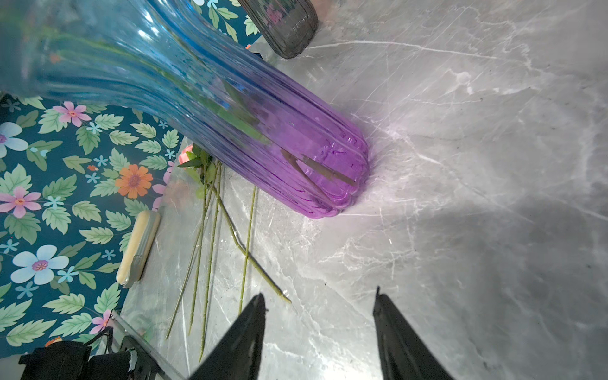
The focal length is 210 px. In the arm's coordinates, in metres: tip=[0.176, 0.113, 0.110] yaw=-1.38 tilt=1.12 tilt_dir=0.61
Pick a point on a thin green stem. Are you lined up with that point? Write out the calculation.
Thin green stem: at (245, 275)
Spot straight below the gripper: (401, 305)
Offset right in the picture ≈ -0.208 m
Offset up in the picture ≈ 0.036 m
Picture right, in the arm's axes = (cos(yaw), sin(yaw)) = (cos(-1.38), sin(-1.38)) = (0.190, -0.982)
Picture up, in the arm's axes = (-sin(yaw), cos(yaw)) = (0.982, 0.190)
Move = offset right × picture right + offset up × picture up = -0.208 × (0.190, -0.982) + 0.036 × (0.982, 0.190) = (-0.004, 0.211) m
New position = tip + move = (0.176, 0.113) + (-0.004, 0.211) = (0.172, 0.324) m
Length of the move = √((-0.004)² + 0.211²) = 0.211 m
Lined up (within 0.02 m)? 0.211 ≥ 0.02, so no
